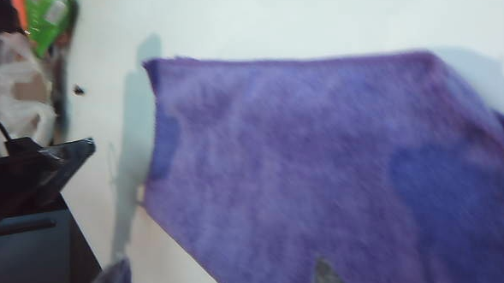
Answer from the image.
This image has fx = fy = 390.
From fingertips to the cloth seen at 324,179, what's the distance (cm)? Reply in plain English.

About 10.7 cm from the cloth seen at 324,179.

